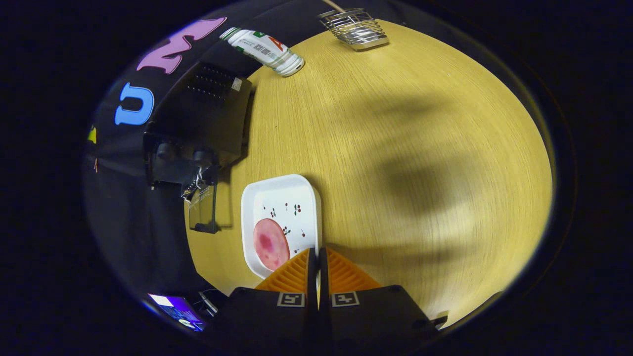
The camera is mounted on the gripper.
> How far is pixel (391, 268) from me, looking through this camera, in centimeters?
12.6 cm
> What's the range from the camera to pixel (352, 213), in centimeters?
15.5 cm
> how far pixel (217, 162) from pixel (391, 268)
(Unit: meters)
0.317 m
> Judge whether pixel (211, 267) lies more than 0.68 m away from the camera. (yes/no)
No
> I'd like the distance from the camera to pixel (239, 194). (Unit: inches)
10.9 in
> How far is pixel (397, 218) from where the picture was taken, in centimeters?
13.1 cm
